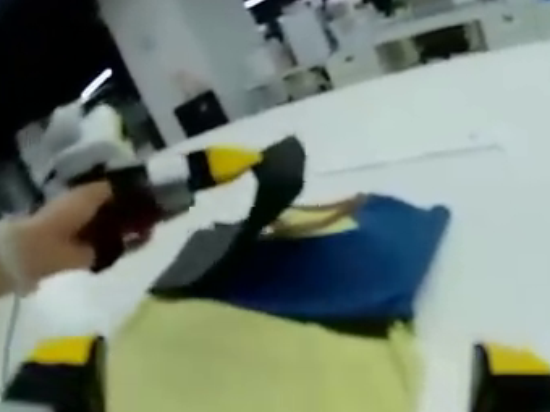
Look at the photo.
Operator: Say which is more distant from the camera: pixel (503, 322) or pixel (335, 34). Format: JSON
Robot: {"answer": "pixel (335, 34)"}
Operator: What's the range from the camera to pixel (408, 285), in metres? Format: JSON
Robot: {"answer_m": 0.249}
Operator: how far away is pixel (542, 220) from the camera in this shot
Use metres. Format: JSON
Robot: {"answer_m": 0.240}
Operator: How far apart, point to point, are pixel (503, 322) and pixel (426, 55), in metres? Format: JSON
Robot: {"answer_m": 3.334}
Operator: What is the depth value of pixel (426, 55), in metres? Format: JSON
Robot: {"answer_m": 2.839}
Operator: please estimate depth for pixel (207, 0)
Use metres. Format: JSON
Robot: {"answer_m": 2.720}
